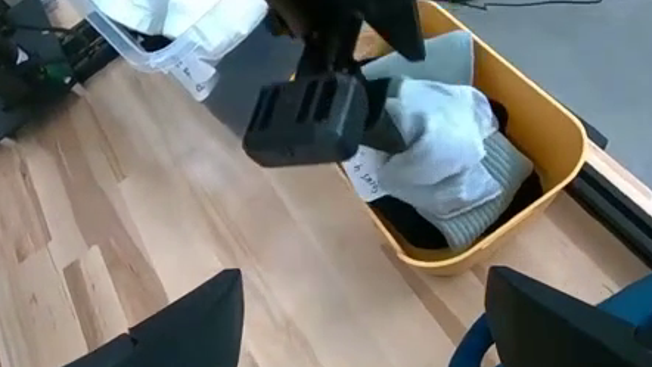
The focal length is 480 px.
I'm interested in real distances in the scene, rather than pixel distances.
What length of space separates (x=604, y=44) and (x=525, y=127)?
121.6 cm

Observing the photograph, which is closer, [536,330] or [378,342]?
[536,330]

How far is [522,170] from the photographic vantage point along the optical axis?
1.134 feet

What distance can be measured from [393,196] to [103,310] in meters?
0.295

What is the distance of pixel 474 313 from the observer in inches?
13.75

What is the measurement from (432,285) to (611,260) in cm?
12.8

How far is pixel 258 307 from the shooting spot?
1.310 feet

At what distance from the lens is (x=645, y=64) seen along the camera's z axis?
1280mm

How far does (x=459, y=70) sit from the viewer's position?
355 millimetres

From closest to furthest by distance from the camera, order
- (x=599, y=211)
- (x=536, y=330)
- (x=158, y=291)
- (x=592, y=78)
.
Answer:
(x=536, y=330) → (x=599, y=211) → (x=158, y=291) → (x=592, y=78)

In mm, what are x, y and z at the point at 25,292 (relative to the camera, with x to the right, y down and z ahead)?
(-305, 111, 477)

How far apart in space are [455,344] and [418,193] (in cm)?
11.5

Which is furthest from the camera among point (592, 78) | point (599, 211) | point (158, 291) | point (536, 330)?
point (592, 78)

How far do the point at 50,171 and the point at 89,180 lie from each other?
6.2cm

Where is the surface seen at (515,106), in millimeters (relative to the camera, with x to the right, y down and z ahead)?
(140, -57, 355)

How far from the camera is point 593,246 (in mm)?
346

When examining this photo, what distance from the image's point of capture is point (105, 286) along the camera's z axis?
0.452 m

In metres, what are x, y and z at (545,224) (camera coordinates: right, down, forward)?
(0.167, 0.032, 0.362)

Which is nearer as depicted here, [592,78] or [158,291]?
[158,291]

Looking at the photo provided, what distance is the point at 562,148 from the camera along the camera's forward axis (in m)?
0.323

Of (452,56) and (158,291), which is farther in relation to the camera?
(158,291)

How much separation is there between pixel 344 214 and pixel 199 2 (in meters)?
0.209

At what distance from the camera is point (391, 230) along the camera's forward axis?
0.361 m
